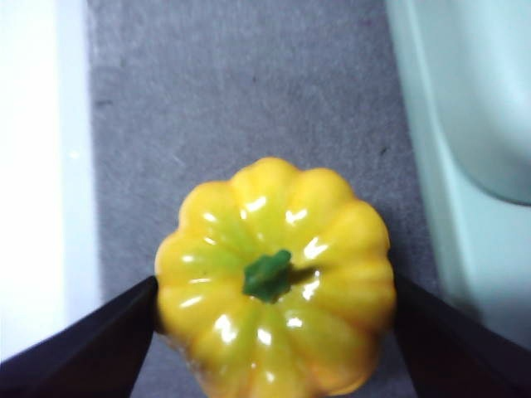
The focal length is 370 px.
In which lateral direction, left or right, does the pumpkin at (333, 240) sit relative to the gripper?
right
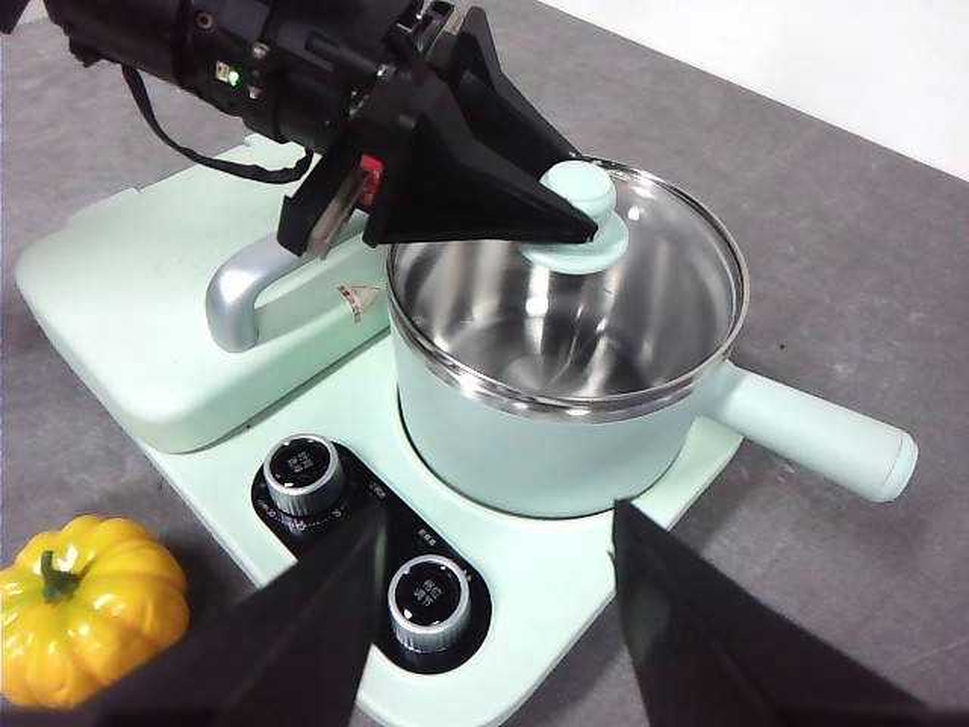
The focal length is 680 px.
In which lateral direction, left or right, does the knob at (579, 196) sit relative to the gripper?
right
